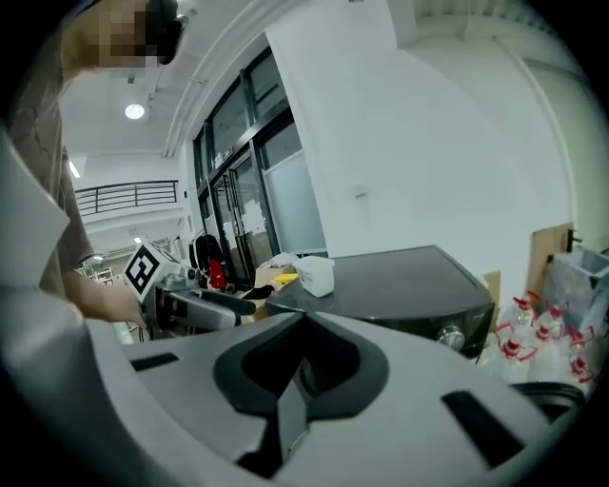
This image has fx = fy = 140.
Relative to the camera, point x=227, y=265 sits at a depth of 2.84 m.
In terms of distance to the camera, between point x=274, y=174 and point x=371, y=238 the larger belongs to point x=274, y=174.
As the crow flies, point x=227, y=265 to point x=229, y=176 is 1.81 m.
